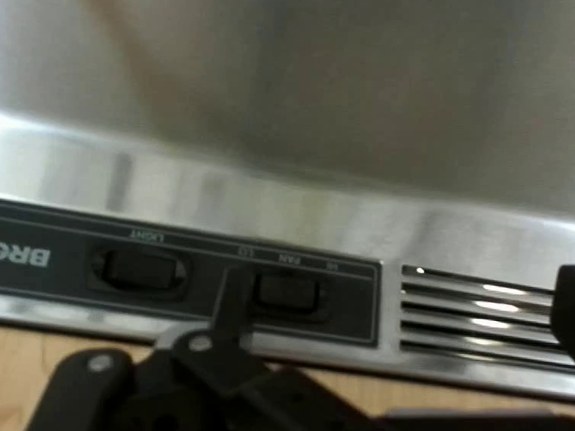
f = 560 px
The depth of the surface at (330,295) is 18.1 centimeters.
Between the surface at (43,225) and the surface at (160,183), the distance is 3.8 centimeters.
In the real scene, the surface at (290,104) and the surface at (56,426) are separated by 11.5 centimeters, point to point.
Ranking the surface at (290,104) and the surface at (56,426) by depth, the farther comes out as the surface at (290,104).
